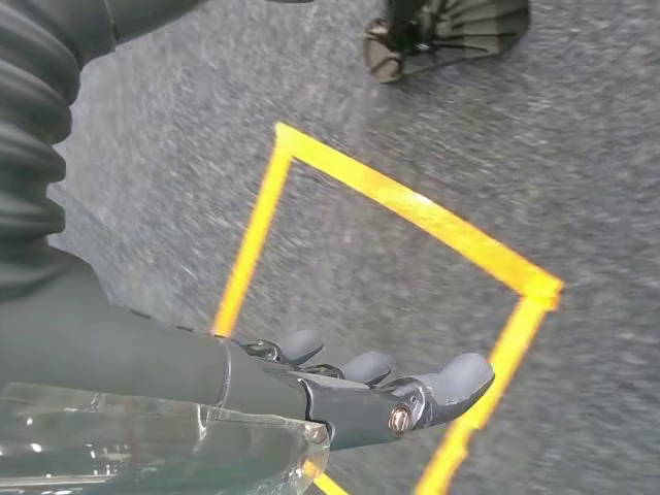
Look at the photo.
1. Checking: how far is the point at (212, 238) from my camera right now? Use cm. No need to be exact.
The point at (212, 238) sits about 63 cm away.
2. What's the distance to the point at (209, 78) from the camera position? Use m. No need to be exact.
0.63 m or so.
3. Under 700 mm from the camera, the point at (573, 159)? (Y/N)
Y.
